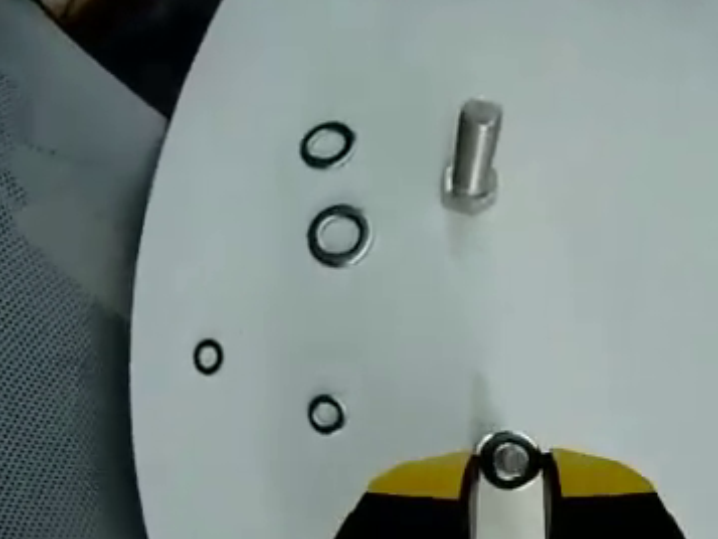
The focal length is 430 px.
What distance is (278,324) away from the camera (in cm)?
22.2

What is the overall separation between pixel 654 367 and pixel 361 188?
0.632 feet

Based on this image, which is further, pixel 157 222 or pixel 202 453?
pixel 157 222

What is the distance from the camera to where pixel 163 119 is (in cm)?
29.9

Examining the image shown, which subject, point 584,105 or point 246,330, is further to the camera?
point 584,105

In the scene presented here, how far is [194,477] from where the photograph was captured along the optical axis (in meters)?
0.20

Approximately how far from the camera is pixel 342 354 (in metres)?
0.21

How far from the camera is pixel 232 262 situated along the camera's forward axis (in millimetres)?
240

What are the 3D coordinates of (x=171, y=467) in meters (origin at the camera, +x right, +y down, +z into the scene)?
(-0.113, 0.105, 0.203)

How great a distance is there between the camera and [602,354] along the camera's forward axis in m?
0.19

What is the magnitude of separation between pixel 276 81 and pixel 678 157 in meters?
0.29

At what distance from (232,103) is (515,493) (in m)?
0.31

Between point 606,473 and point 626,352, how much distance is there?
135mm

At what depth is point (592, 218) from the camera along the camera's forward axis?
0.21 metres

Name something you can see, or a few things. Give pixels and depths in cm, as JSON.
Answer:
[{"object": "small metal washer", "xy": [509, 461], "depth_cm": 11.4}, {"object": "larger stud", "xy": [471, 153], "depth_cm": 19.0}, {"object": "white counter", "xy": [706, 228], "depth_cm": 19.9}]

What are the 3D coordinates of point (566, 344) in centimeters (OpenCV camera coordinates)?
(10.2, 3.9, 19.2)

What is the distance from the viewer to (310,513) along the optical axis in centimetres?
18.4

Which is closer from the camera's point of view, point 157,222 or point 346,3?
point 157,222
